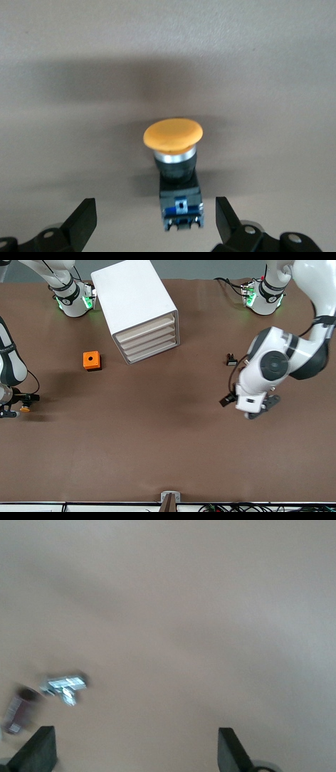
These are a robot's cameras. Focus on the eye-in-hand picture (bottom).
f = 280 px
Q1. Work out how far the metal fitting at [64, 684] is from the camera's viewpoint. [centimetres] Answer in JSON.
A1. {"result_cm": 36.0}

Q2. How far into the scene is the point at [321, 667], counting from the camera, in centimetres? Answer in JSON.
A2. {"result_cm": 37.0}

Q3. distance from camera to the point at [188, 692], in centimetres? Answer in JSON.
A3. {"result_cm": 38.0}

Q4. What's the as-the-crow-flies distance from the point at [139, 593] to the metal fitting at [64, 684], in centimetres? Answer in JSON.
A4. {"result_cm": 15.5}

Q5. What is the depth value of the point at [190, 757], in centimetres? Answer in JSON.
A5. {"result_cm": 40.8}

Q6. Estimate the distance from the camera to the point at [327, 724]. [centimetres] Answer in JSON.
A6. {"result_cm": 39.2}

